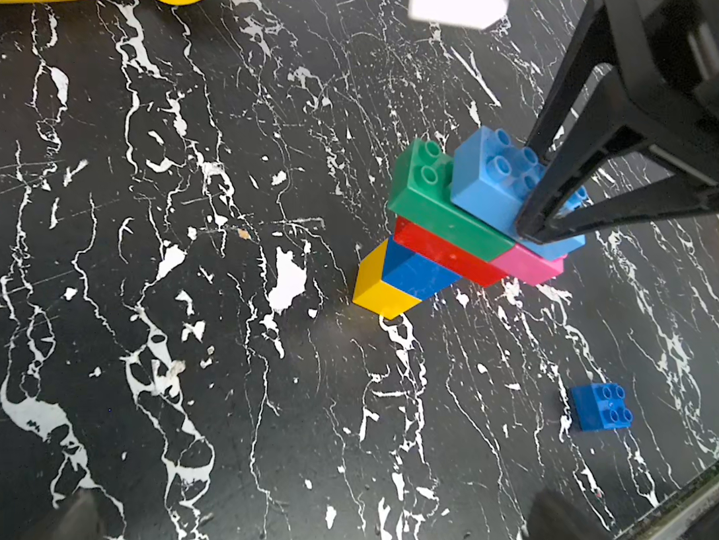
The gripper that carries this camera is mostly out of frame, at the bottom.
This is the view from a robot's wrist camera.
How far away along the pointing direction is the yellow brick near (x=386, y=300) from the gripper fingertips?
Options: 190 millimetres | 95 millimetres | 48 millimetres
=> 190 millimetres
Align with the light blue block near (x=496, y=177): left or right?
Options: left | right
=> right
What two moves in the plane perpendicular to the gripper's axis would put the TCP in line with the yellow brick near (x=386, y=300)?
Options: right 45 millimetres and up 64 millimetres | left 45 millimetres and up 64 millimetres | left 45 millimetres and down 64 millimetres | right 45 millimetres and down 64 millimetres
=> right 45 millimetres and down 64 millimetres
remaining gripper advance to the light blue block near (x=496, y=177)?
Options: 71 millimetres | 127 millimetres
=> 127 millimetres
